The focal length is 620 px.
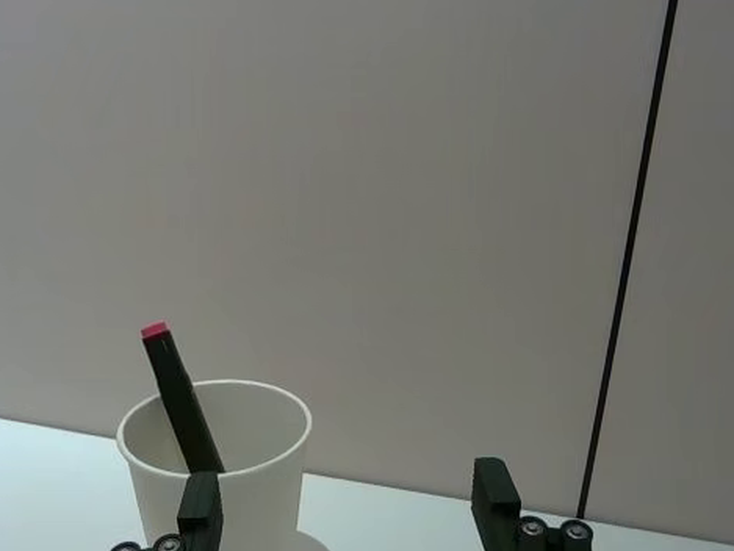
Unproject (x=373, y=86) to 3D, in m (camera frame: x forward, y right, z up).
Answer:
(0.343, 0.003, 0.103)

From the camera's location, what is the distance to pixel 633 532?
0.379 metres

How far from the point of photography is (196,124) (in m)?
0.374

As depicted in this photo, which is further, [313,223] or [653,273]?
[313,223]

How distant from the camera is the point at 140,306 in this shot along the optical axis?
0.425 metres

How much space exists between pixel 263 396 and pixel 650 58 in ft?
0.838

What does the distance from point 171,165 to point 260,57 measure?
0.294ft

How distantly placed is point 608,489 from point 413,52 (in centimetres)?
28.3

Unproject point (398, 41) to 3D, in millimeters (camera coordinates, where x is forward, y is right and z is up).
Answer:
(333, 16, 124)

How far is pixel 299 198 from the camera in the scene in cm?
37.3

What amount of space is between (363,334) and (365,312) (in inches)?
0.59

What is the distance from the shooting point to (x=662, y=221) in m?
0.330

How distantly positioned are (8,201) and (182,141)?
149mm

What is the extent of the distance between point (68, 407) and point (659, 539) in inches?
16.88

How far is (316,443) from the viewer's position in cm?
42.5

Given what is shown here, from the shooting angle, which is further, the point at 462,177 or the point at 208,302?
the point at 208,302

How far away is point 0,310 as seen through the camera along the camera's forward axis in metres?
0.456

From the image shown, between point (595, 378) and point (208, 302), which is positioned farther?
point (208, 302)

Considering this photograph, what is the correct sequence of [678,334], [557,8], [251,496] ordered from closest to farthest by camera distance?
[251,496] < [557,8] < [678,334]

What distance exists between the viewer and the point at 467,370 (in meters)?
0.381

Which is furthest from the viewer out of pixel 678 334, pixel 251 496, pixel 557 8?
pixel 678 334

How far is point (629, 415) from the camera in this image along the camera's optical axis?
1.195ft

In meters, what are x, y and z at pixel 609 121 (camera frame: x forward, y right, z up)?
(0.322, 0.122, 0.078)
